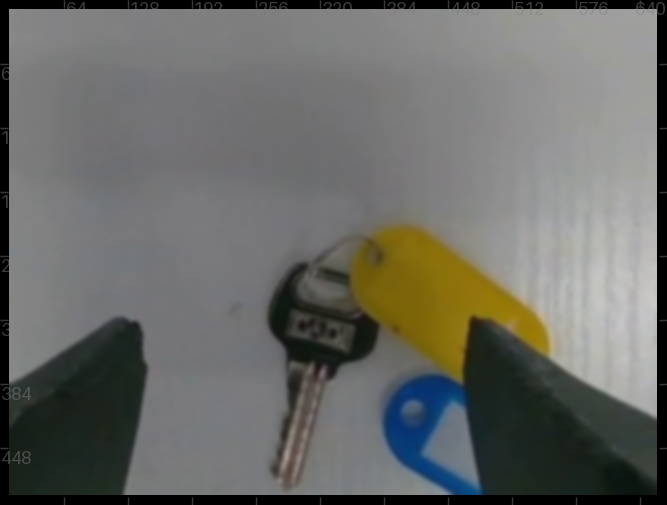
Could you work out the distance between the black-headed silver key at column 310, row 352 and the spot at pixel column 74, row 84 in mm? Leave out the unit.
80
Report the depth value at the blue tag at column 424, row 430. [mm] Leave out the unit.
177
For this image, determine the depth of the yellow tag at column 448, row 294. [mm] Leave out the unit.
169
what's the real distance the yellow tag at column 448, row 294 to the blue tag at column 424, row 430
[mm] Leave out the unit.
32
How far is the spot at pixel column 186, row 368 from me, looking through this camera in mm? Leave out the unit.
180
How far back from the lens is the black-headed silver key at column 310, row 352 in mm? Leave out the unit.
177
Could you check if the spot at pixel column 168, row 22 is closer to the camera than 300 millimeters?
Yes.
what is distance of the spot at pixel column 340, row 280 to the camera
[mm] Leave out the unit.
174
